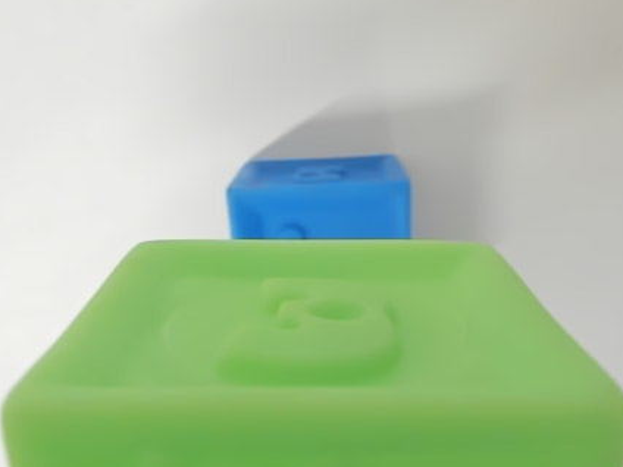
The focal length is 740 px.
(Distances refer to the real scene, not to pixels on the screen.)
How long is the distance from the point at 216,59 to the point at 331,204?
0.074 m

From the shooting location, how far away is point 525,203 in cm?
26.4

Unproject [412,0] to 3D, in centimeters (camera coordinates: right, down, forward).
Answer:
(3.3, -7.6, 25.0)

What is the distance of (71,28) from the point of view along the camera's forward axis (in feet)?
0.832

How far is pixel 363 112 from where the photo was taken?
0.847 feet

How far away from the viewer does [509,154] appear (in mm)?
261

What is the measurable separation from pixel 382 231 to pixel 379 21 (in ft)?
0.255

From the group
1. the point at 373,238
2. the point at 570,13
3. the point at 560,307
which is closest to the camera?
the point at 373,238

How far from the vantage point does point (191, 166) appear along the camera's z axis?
26.3 cm

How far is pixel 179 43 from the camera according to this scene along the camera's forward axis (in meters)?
0.254

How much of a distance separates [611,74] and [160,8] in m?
0.152

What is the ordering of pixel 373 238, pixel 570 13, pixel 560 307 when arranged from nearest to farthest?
1. pixel 373 238
2. pixel 570 13
3. pixel 560 307

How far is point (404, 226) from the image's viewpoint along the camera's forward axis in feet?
0.707

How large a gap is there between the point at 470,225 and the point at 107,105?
13.3 centimetres

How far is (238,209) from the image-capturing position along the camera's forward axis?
216 mm

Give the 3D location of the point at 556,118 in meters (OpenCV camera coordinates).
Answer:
(0.084, -0.040, 0.258)

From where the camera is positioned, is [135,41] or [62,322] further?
[62,322]

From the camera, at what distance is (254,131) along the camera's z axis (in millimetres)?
260

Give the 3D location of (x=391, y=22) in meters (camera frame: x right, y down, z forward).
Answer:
(0.027, -0.070, 0.252)

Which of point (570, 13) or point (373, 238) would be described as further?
point (570, 13)

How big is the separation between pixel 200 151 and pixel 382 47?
0.072 metres

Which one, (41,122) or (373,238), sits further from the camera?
(41,122)
